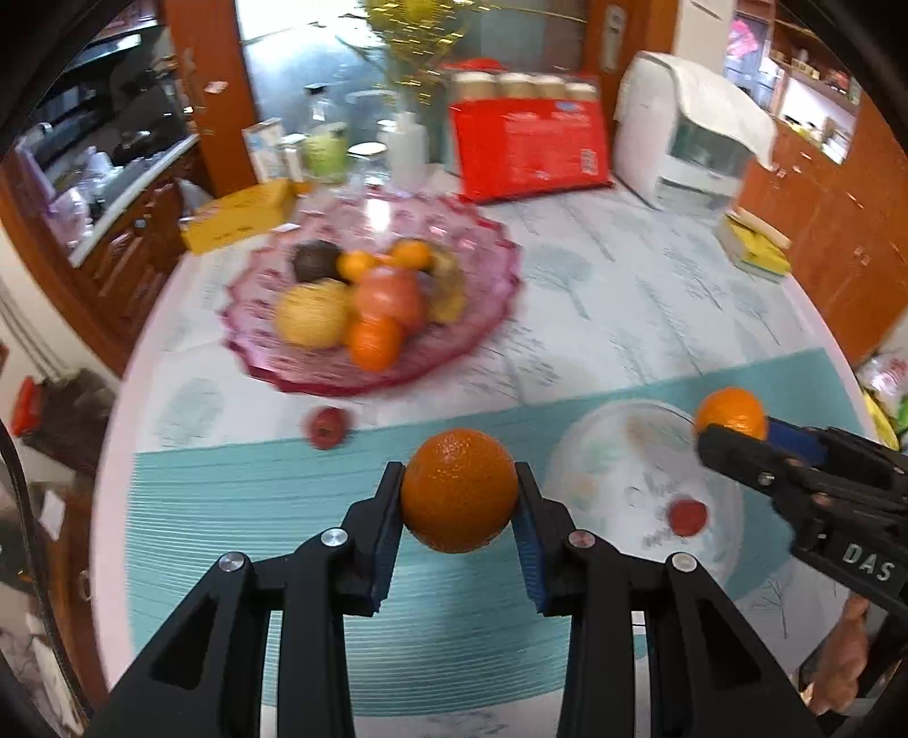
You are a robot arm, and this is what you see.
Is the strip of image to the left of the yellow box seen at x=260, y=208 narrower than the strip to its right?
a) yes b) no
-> a
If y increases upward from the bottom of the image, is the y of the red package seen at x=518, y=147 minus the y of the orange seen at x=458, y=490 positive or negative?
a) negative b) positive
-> b
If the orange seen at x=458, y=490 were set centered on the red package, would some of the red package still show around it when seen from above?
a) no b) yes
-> b
